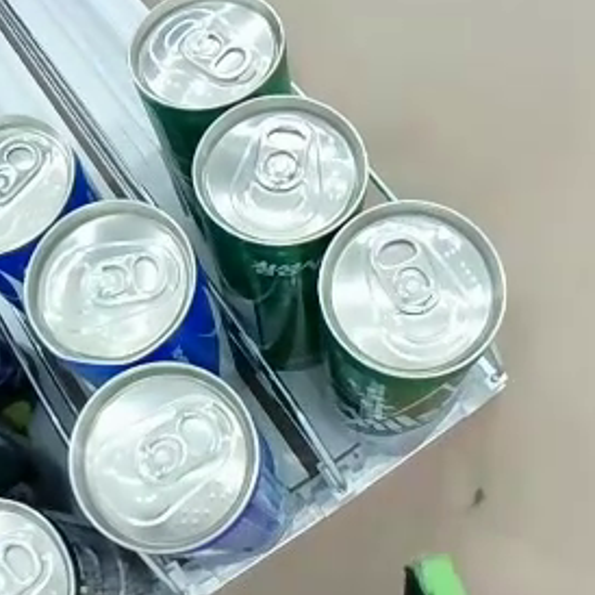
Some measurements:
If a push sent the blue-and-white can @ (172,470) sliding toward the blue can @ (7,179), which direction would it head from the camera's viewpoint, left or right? left
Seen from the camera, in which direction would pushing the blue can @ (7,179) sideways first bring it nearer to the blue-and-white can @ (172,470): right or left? right
